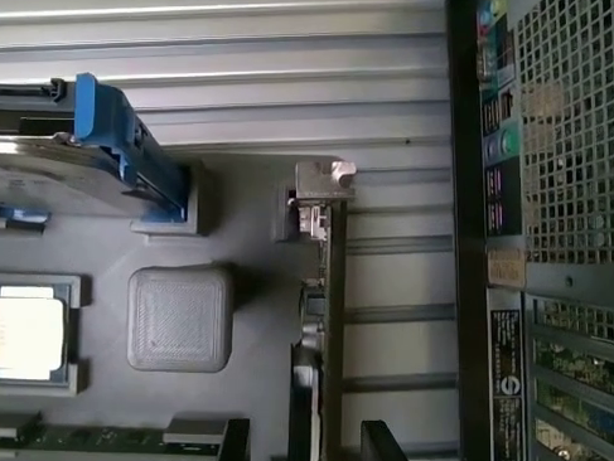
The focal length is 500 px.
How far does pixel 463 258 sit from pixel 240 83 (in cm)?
15.9

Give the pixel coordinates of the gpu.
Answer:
(334, 314)

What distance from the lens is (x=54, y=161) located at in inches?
5.31

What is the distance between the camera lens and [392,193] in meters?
0.291

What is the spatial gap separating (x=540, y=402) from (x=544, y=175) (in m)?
0.126

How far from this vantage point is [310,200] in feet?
0.550

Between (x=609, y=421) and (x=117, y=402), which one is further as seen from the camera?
(x=117, y=402)

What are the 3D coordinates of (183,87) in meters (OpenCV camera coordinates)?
(-0.072, -0.083, 0.285)

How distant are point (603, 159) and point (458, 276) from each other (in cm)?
10.6

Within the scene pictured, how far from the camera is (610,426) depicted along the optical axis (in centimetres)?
16.7

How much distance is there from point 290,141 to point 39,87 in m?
0.174

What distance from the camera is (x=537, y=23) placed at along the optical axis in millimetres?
222

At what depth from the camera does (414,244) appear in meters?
0.291

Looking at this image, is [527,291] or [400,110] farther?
[400,110]

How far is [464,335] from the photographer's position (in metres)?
0.272

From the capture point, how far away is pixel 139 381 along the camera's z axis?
268 mm

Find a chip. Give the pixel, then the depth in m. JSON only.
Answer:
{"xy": [25, 334], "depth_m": 0.250}

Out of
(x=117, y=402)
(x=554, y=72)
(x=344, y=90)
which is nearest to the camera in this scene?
(x=554, y=72)

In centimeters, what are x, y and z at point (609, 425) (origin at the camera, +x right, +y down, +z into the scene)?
(9.9, 6.4, 16.8)
